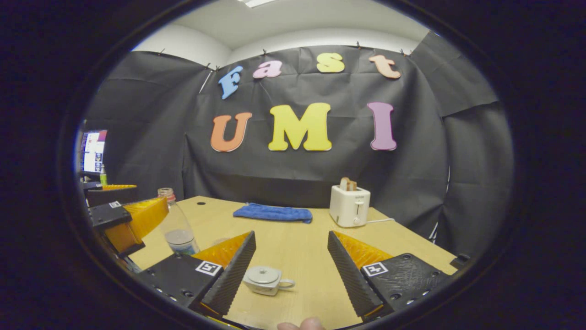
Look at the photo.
viewer distance to pixel (233, 184): 83.1 cm
less depth (the blue cloth at (272, 212) vs pixel (365, 224)): Pixel (365, 224)
closest between the toaster at (350, 206) and pixel (267, 246): Pixel (267, 246)
